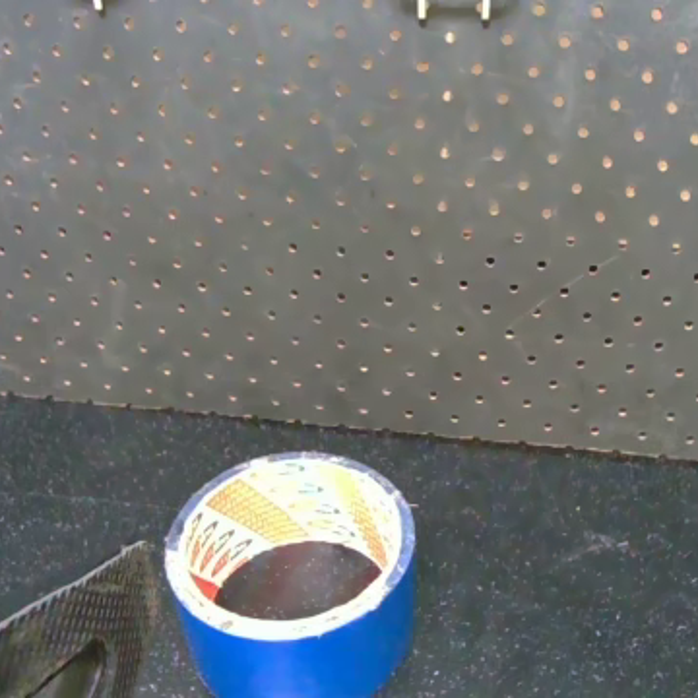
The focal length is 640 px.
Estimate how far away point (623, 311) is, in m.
0.318
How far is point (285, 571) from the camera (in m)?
0.280
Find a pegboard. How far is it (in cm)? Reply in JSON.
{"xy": [623, 225], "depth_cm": 30.3}
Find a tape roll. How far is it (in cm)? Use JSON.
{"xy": [291, 501], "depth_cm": 27.9}
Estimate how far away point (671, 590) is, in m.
0.274
